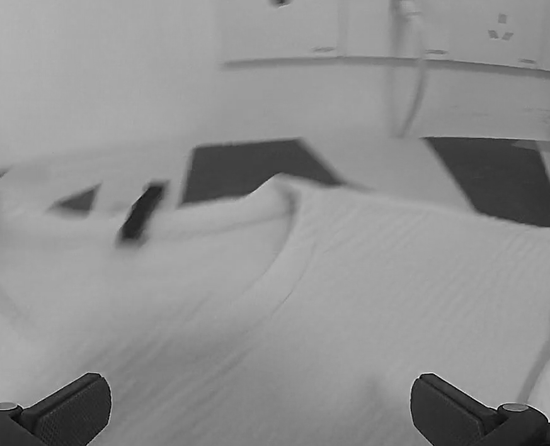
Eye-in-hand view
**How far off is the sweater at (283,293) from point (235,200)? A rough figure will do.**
Approx. 0.08 meters.

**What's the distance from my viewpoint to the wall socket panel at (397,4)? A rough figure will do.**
Approx. 0.31 meters.

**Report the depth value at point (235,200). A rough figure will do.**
Approx. 0.29 meters.

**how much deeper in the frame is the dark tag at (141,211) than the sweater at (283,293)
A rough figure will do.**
Approx. 0.05 meters.

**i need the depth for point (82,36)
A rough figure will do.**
Approx. 0.30 meters.

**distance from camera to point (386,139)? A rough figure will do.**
Approx. 0.36 meters.

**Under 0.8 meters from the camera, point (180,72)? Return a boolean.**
True

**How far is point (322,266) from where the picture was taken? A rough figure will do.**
Approx. 0.25 meters.

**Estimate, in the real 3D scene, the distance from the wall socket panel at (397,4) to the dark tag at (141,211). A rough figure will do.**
Approx. 0.23 meters.

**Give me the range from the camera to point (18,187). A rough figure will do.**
Approx. 0.32 meters.

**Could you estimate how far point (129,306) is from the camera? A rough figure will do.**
Approx. 0.23 meters.

